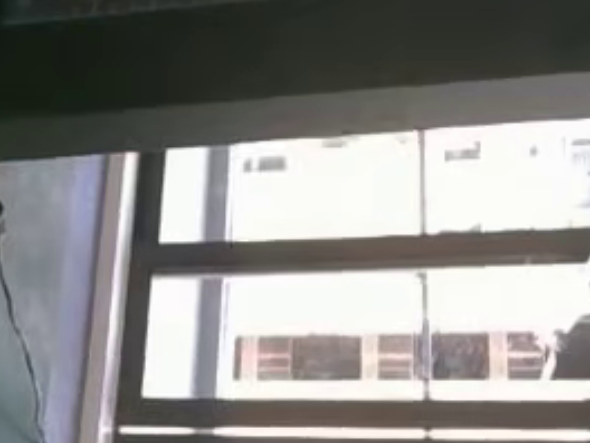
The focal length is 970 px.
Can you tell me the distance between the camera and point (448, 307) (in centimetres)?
298.7

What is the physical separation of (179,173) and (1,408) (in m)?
2.662

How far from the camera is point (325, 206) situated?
319.1 cm

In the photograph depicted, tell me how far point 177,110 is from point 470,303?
2656 mm

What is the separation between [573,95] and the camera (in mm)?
391

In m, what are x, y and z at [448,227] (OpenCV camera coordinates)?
(0.455, 0.025, 3.085)

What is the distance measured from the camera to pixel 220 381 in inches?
117.91

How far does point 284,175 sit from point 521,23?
113.27 inches

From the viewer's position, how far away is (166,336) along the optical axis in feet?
10.095

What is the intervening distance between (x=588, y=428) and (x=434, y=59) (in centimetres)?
257.7

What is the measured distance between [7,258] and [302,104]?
377mm

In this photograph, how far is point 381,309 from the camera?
301.8 cm

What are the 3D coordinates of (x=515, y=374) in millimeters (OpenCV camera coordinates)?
(622, 447, 2870)

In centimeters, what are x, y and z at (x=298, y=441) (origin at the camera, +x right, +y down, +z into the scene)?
(0.6, 66.0, 287.0)

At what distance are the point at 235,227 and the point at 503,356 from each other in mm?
936

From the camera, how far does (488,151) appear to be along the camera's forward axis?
124.62 inches

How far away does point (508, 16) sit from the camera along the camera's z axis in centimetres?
39.0

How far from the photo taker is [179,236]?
322.3 cm
